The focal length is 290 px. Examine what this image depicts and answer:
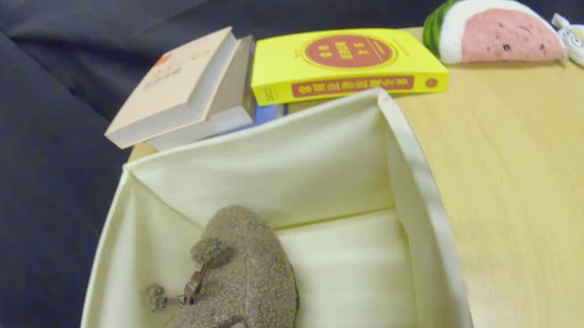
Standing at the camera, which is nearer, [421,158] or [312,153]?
[421,158]

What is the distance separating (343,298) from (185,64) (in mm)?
454

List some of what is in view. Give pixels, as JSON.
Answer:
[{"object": "desk", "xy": [545, 189]}, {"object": "open storage box", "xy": [422, 251]}]

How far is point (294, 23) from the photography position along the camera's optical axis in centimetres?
65.4

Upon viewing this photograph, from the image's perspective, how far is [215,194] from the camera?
0.725ft

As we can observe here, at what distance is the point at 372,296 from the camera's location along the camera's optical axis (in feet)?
0.698

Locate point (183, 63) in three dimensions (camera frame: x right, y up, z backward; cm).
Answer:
(-17.9, 20.9, -45.3)

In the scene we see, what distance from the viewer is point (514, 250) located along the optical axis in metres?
0.208

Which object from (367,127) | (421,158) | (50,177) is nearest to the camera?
(421,158)

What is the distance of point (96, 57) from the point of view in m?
0.651

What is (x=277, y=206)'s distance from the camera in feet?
0.781

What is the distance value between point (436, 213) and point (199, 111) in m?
0.331

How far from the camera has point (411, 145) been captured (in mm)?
129

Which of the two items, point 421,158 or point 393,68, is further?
point 393,68

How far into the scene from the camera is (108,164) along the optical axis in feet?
2.584

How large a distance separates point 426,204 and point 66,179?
0.887 meters

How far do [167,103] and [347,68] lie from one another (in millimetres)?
243

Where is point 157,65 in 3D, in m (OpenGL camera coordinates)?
(-0.261, 0.245, -0.515)
